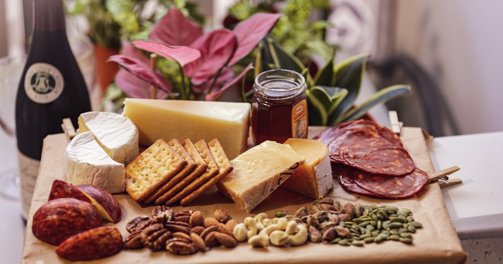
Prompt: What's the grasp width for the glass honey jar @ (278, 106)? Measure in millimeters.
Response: approximately 66 millimeters

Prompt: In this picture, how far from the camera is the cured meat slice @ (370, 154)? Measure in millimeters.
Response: approximately 1039 millimeters

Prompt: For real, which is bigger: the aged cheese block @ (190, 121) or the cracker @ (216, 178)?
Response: the aged cheese block

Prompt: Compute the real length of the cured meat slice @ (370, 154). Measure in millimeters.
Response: approximately 103 millimeters

